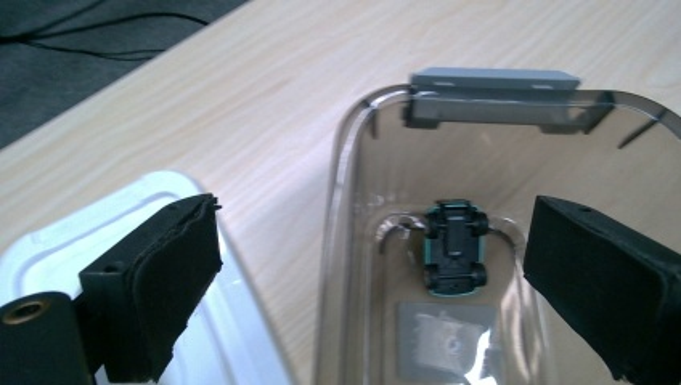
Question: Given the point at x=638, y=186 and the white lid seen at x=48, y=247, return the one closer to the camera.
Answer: Should be the point at x=638, y=186.

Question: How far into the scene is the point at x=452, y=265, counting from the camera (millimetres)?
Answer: The camera is 238 millimetres from the point at x=452, y=265.

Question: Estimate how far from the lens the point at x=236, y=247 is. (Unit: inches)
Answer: 10.9 inches or so.

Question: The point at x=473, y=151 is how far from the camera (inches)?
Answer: Roughly 8.3 inches from the viewpoint.

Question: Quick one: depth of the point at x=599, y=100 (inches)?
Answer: 6.6 inches from the camera.

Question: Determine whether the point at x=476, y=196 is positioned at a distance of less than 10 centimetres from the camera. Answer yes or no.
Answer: no

